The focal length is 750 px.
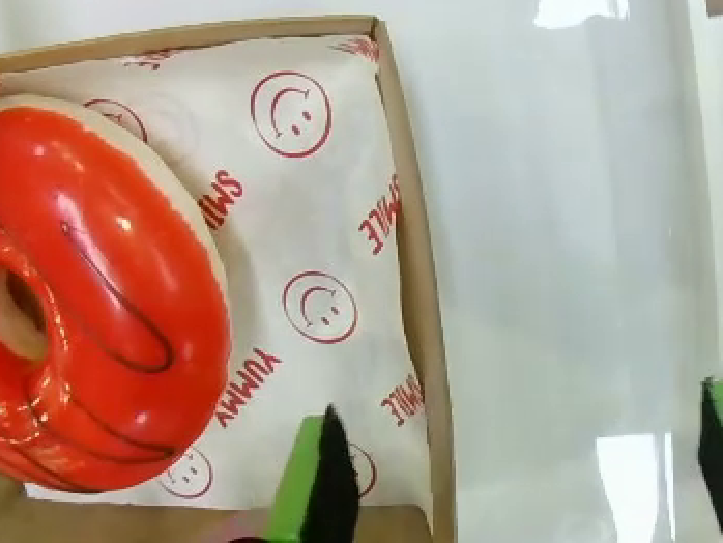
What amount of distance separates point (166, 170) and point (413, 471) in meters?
0.090

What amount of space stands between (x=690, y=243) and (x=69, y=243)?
12.3 cm

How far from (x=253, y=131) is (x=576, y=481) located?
10.7 centimetres

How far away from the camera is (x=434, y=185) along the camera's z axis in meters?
0.146

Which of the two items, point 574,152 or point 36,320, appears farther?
point 36,320

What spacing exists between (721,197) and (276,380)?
0.345 feet

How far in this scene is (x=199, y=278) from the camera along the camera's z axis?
144 millimetres

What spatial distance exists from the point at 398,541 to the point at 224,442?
4.9cm

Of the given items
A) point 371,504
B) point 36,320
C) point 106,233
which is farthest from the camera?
point 371,504

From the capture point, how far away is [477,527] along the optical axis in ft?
0.582

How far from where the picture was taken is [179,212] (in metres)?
0.144

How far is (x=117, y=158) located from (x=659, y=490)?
0.141 metres

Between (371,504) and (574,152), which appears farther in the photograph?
(371,504)

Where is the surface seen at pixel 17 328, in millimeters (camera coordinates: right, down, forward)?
(-80, 14, 162)

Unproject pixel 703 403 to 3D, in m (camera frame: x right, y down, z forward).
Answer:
(0.067, 0.027, 0.137)

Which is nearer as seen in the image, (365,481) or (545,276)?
(545,276)

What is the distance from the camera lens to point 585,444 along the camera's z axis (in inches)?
6.42

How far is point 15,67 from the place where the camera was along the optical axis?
0.138 metres

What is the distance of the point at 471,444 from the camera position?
0.168 metres

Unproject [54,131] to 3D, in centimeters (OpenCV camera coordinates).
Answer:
(-6.0, -2.6, 13.6)

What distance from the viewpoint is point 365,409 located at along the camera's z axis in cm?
17.1

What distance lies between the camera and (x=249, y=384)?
177 millimetres

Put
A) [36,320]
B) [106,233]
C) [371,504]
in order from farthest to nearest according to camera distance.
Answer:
1. [371,504]
2. [36,320]
3. [106,233]
